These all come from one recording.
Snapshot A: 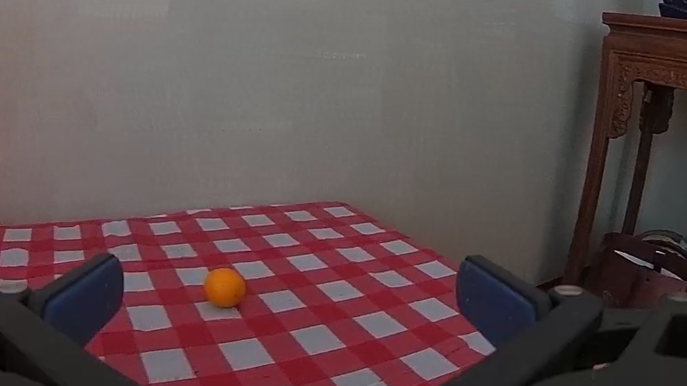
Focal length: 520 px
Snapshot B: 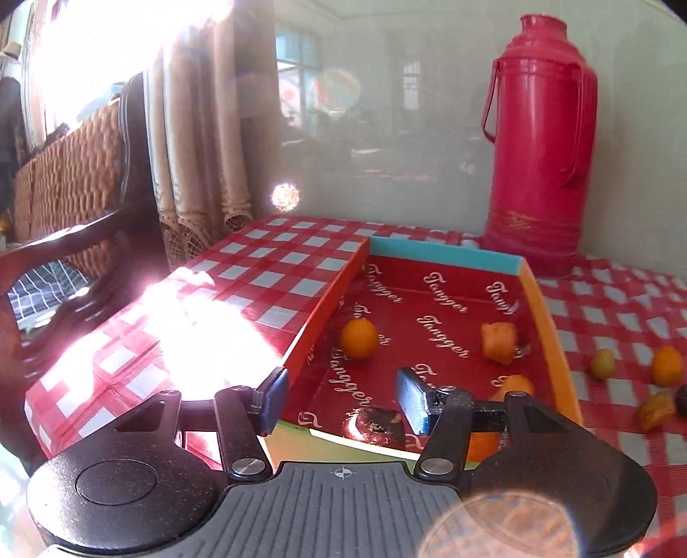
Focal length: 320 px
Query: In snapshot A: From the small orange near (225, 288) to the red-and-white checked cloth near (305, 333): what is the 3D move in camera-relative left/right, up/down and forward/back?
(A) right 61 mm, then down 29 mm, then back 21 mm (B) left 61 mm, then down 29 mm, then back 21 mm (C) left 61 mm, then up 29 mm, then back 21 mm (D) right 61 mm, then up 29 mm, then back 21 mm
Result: A
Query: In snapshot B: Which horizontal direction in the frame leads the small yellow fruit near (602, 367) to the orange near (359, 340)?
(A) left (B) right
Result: A
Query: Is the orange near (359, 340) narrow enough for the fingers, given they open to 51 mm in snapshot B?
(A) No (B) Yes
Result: B
